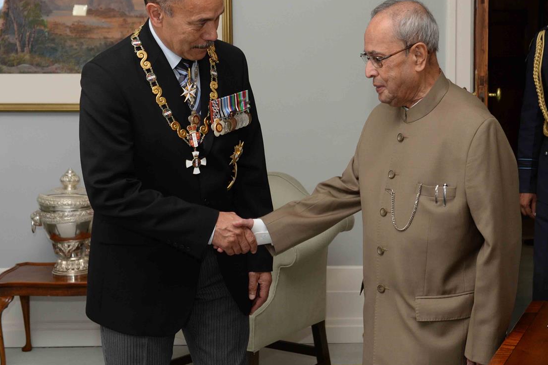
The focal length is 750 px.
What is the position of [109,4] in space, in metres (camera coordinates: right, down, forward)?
(-0.85, -0.92, 3.89)

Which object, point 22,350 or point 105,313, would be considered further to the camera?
point 22,350

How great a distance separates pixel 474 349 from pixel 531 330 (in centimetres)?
19

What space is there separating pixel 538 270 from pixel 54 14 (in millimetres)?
2710

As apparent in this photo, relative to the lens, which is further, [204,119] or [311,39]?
[311,39]

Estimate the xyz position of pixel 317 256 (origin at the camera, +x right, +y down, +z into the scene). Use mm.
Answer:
(200, 340, 3447)

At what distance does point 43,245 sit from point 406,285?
2710 millimetres

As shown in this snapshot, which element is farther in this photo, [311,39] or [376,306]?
[311,39]

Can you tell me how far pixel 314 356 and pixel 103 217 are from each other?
195 centimetres

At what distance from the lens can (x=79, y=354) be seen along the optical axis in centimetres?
398

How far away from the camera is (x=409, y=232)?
1895 mm

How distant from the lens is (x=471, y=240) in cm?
189

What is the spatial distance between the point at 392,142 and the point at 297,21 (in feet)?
6.86

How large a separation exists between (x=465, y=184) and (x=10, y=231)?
2958 mm

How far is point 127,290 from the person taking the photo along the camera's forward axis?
6.46ft

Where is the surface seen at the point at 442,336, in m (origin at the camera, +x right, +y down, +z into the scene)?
(0.43, 0.39, 1.88)

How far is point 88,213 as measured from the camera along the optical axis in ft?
12.2

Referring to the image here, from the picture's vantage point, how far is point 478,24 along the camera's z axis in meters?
3.83

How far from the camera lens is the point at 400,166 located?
1.94m

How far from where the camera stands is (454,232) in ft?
6.06

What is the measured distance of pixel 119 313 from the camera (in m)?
1.96
